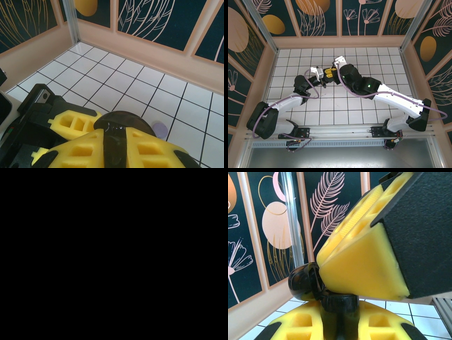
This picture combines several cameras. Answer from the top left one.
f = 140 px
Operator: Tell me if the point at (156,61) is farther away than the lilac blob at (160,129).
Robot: Yes
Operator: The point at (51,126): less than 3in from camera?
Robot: No
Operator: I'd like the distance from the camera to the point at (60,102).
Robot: 12.4cm
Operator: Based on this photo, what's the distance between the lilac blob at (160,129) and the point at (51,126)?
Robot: 40.3cm
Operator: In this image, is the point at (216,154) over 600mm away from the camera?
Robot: No
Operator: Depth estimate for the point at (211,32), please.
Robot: 46.0cm
